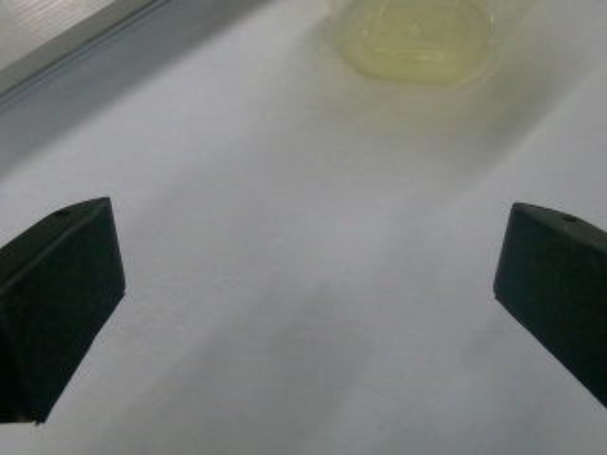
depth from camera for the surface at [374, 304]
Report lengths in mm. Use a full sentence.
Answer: From where the picture was taken, the surface at [374, 304] is about 139 mm away.
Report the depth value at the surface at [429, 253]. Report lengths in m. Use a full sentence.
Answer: Along the camera's viewing axis, the surface at [429, 253] is 0.147 m out.
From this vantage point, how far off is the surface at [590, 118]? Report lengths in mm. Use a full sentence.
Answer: Seen from the camera, the surface at [590, 118] lies at a depth of 172 mm.
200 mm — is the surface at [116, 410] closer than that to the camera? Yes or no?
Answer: Yes.
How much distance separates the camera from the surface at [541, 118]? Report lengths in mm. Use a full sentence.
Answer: The depth of the surface at [541, 118] is 172 mm.
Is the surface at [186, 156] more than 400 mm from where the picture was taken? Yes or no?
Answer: No.
